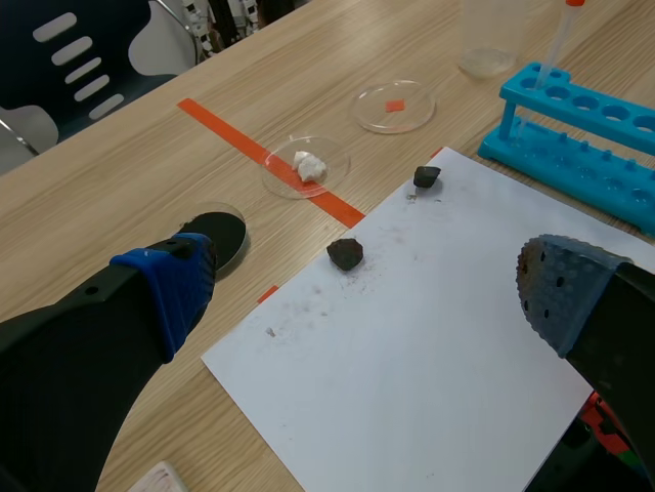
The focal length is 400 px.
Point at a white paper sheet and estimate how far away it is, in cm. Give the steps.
Pixel: (403, 376)
Opposite edges: (357, 225), (549, 452)
Size in the image = √((549 − 357)² + (452 − 225)²) = 297 px
Actual size ≈ 21.2 cm
Depth = focal length × actual size / size in the image = 400 × 21.2 / 297 = 28.6 cm
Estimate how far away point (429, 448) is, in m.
0.243
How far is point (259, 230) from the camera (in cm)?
36.9
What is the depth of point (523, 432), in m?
0.241
